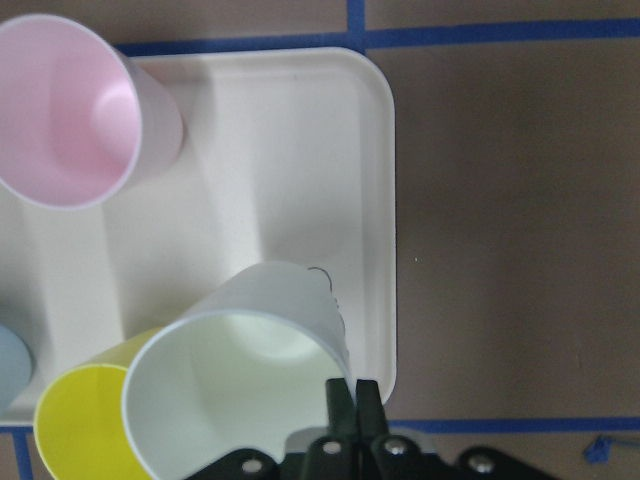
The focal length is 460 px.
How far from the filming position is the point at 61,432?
236mm

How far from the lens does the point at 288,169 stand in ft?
0.908

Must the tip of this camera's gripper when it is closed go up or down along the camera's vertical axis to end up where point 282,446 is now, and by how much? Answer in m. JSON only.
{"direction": "down", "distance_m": 0.021}

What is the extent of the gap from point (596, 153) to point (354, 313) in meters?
0.171

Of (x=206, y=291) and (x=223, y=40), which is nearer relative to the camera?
(x=223, y=40)

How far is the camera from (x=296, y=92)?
0.267 meters

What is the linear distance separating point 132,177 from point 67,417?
0.133 m

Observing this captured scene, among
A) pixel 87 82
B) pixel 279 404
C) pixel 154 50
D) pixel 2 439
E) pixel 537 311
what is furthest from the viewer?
pixel 2 439

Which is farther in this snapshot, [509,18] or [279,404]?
[509,18]

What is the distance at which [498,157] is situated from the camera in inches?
10.73

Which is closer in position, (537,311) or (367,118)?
(367,118)

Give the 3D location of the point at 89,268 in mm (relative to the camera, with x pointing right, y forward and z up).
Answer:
(-147, 293, -17)

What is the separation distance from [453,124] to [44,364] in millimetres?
303

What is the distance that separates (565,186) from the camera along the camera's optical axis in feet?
0.900

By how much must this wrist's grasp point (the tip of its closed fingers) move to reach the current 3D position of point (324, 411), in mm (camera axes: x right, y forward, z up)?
(-12, 25, -10)

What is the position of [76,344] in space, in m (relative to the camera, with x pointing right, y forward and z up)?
(-0.161, 0.303, -0.067)

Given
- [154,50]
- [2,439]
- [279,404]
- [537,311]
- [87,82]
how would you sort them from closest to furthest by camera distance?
[279,404]
[87,82]
[154,50]
[537,311]
[2,439]

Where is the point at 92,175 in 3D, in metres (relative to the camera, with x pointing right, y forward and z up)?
(-0.123, 0.248, 0.035)

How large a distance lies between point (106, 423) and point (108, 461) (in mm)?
23

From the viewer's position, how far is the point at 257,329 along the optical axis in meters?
0.223

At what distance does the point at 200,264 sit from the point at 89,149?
0.298ft

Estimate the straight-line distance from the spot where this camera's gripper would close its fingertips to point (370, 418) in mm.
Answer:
30

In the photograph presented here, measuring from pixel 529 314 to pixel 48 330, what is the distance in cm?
30.9

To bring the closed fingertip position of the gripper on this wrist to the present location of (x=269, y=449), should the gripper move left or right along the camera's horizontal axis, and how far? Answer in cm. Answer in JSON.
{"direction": "left", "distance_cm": 3.3}

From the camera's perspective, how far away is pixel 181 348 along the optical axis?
18.3cm

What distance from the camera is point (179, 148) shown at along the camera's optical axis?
27.6cm

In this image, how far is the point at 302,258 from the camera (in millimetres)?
287
